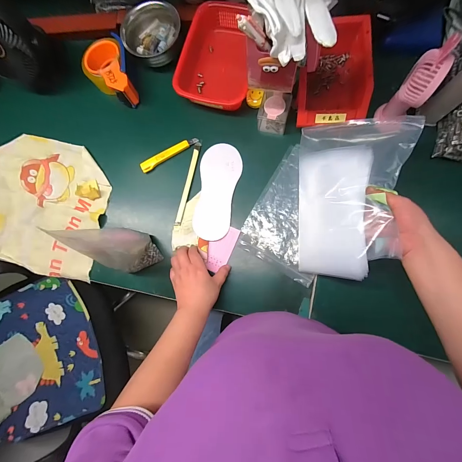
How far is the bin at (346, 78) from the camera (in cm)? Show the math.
Edge pixels: (336, 17), (336, 122)
Real span ≈ 20.3 cm
Span in pixels = 122 − 17 = 105 px
Focal length ≈ 260 px
Depth = focal length × real span / span in pixels = 260 × 20.3 / 105 = 50.3 cm
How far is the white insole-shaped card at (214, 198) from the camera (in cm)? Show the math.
Edge pixels: (226, 143), (204, 240)
Real span ≈ 20.2 cm
Span in pixels = √((226 − 204)² + (240 − 143)²) = 99 px
Depth = focal length × real span / span in pixels = 260 × 20.2 / 99 = 53.1 cm
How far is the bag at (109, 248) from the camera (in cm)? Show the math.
Edge pixels: (40, 230), (161, 254)
Real span ≈ 22.2 cm
Span in pixels = √((161 − 40)² + (254 − 230)²) = 123 px
Depth = focal length × real span / span in pixels = 260 × 22.2 / 123 = 46.9 cm
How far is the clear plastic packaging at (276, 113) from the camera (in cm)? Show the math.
Edge pixels: (278, 92), (268, 134)
Real span ≈ 8.6 cm
Span in pixels = √((278 − 268)² + (134 − 92)²) = 43 px
Depth = focal length × real span / span in pixels = 260 × 8.6 / 43 = 52.0 cm
